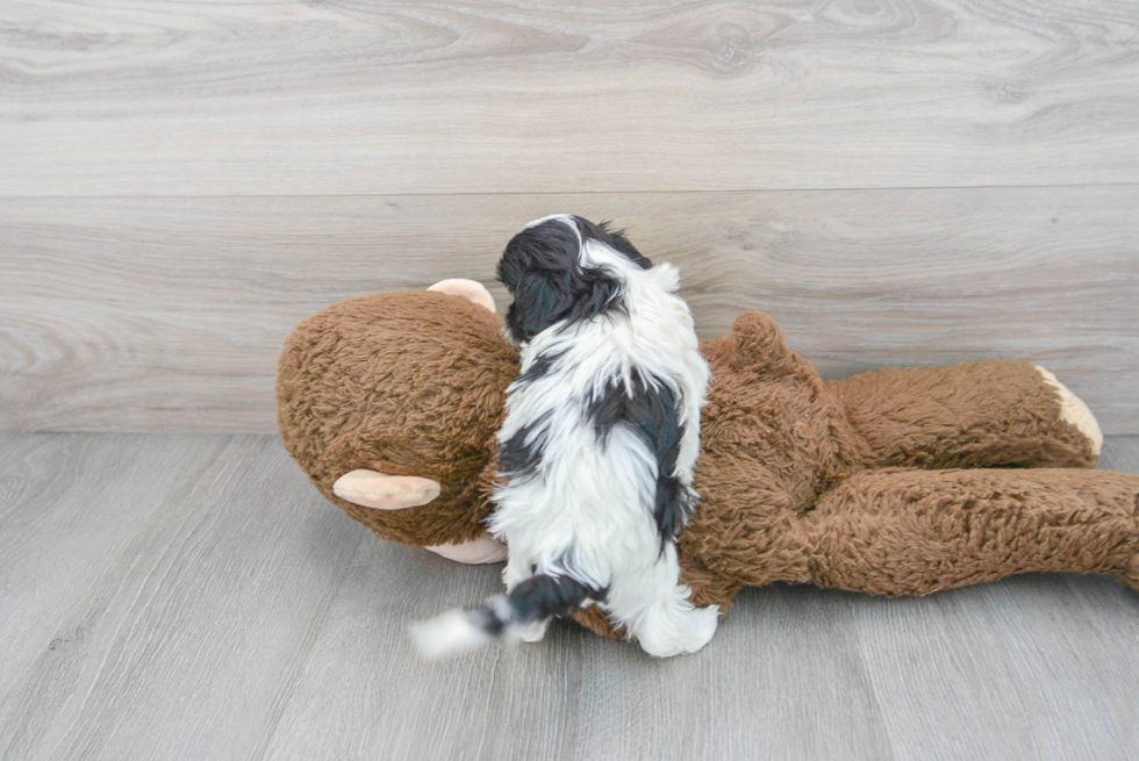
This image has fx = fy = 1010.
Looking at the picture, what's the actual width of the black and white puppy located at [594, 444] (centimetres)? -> 14.1
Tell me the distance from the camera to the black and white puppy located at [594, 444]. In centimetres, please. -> 69.5
